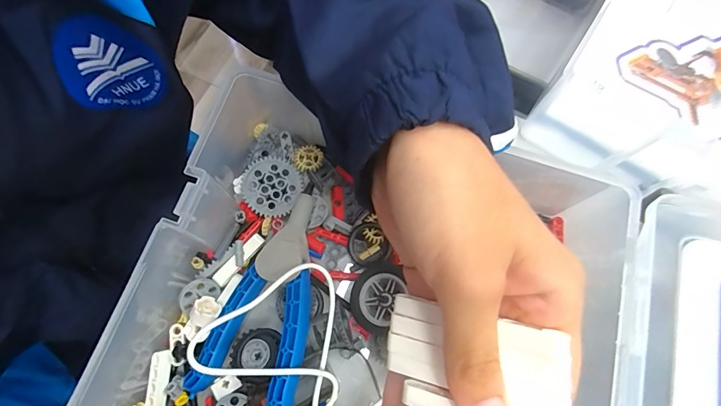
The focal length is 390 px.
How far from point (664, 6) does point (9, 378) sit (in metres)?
0.614

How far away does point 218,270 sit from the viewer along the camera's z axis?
24.2 centimetres

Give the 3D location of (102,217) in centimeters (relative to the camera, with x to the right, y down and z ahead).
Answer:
(-23.1, 1.3, 34.5)

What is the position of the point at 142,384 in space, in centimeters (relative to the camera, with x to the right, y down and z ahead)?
(-12.5, 10.4, 22.1)

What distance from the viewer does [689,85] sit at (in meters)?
0.290

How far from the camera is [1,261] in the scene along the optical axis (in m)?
0.284

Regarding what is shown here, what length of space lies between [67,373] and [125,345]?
0.189 m

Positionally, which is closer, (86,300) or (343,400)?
(343,400)

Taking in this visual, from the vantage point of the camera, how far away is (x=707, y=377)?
7.31 inches

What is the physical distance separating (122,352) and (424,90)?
225mm

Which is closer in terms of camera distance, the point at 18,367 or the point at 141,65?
the point at 141,65

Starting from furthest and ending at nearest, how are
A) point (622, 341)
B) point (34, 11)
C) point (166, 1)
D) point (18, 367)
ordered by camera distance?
point (18, 367)
point (166, 1)
point (34, 11)
point (622, 341)

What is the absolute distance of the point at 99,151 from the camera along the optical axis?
312 mm

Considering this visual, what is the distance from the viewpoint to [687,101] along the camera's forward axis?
0.933ft

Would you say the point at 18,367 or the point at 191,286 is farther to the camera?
the point at 18,367

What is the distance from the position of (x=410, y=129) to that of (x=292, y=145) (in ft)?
0.487

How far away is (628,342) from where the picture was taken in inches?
7.27

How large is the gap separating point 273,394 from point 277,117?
173 millimetres

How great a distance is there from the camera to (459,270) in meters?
0.123

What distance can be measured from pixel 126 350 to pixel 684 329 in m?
0.303

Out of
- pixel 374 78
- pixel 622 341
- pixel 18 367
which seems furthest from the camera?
pixel 18 367

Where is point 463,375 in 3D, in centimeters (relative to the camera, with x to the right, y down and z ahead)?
(3.6, 6.0, 13.5)

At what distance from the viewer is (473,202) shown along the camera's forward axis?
0.418 feet
